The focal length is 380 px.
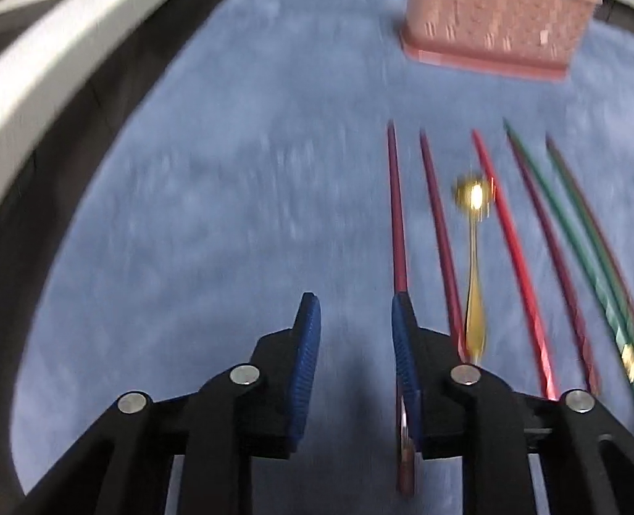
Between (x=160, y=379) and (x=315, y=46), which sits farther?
(x=315, y=46)

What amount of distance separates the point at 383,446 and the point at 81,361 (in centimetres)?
17.2

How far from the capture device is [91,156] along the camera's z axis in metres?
0.331

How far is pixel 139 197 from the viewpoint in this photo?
0.241m

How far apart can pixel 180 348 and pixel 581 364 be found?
22.7cm

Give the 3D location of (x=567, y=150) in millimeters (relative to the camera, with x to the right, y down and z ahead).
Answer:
(208, -84, 258)

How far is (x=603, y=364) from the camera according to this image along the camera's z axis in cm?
17.7

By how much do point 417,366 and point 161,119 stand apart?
0.921ft

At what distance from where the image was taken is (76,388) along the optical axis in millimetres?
179

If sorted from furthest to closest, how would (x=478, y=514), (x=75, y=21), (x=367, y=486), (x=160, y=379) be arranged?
(x=75, y=21), (x=160, y=379), (x=367, y=486), (x=478, y=514)

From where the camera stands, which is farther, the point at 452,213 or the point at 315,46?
the point at 315,46

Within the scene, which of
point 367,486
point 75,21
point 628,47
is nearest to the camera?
point 367,486

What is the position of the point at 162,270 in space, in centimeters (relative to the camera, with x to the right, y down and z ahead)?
(-9.3, 1.0, 21.5)

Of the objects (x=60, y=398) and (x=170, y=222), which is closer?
(x=60, y=398)

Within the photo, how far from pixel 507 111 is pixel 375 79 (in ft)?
0.390

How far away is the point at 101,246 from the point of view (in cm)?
22.3

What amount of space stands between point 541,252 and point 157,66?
1.542 ft

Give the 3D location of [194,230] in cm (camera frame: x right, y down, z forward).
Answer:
(-7.6, -1.5, 22.7)

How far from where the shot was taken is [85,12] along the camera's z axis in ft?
0.887

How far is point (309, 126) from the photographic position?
0.268m

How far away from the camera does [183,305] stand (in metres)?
0.205

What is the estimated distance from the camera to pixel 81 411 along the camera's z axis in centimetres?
17.4

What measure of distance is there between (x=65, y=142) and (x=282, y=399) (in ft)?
1.100
